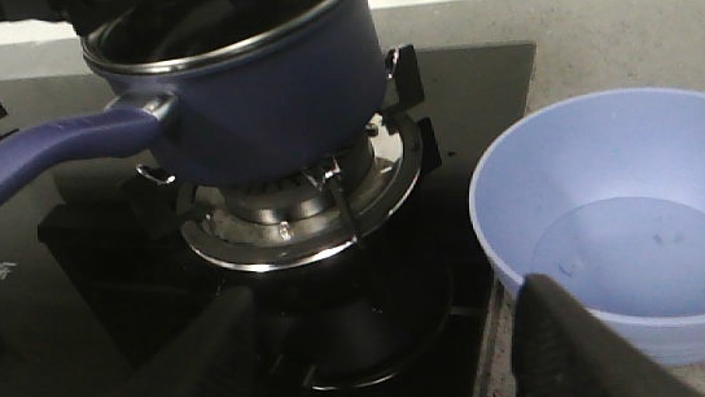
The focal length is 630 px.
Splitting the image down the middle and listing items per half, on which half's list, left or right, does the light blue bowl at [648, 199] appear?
Right.
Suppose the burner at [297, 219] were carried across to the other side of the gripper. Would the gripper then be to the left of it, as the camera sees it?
Yes.
